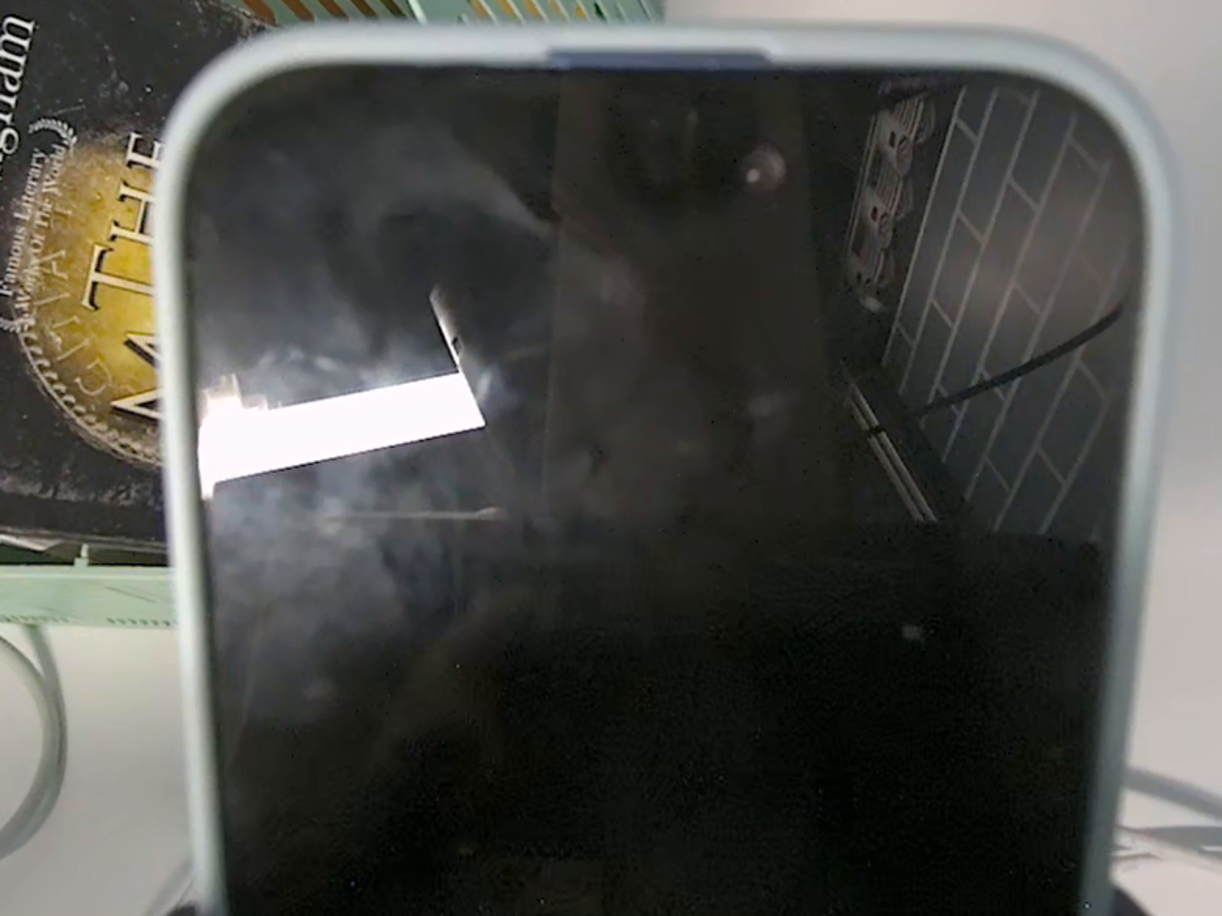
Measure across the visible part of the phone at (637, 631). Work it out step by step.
Physical size ≈ 7.3 cm
Opposite edges: (181, 631), (1135, 631)
Size in pixels = 1135 - 181 = 954 px
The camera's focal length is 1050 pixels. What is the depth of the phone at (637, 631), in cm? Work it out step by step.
Distance = focal length · physical size / size in pixels = 1050 · 7.3 / 954 = 8.0 cm
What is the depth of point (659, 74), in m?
0.08
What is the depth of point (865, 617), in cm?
8.3
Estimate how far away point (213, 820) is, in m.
0.08
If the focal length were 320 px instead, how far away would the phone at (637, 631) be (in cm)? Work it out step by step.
Distance = focal length · physical size / size in pixels = 320 · 7.3 / 954 = 2.4 cm
